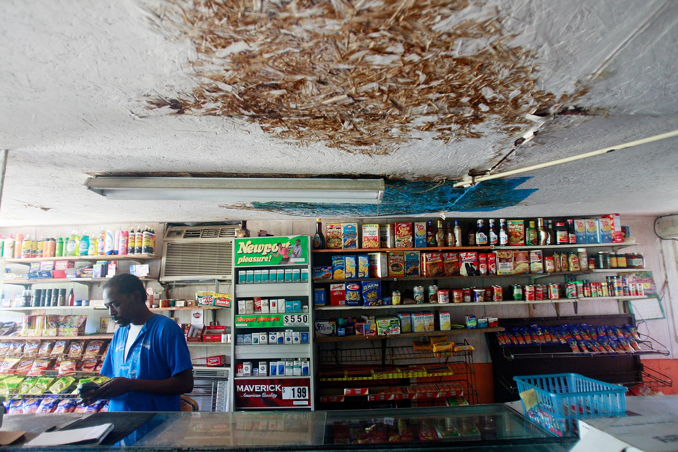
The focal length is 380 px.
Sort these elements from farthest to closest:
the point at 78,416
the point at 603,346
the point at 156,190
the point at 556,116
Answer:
the point at 603,346 > the point at 156,190 > the point at 78,416 > the point at 556,116

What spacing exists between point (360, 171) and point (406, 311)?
8.66 feet

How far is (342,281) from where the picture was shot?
4.59m

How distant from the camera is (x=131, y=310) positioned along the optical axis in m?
2.58

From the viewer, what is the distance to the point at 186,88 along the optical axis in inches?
56.8

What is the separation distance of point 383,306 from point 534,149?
2686mm

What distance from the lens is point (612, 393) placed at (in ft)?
8.80

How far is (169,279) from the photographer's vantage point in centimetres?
477

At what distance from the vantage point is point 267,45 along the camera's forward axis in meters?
1.18

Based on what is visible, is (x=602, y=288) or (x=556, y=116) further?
(x=602, y=288)

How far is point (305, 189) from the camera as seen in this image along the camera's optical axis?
2.76 meters

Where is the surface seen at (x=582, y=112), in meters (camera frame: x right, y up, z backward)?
(1.09, 0.51, -1.71)

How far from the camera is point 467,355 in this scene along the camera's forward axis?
473cm

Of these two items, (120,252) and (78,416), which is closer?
(78,416)

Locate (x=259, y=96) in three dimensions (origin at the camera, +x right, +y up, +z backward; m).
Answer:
(-0.31, 0.51, -1.51)

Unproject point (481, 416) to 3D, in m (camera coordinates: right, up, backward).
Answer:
(0.72, -0.96, -1.94)

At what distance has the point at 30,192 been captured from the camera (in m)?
3.24

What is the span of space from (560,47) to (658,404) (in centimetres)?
395

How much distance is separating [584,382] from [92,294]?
5.67 meters

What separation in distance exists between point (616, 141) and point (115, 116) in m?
2.56

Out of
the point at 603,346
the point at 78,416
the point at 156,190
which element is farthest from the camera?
the point at 603,346

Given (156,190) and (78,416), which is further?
(156,190)

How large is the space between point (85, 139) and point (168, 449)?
60.7 inches
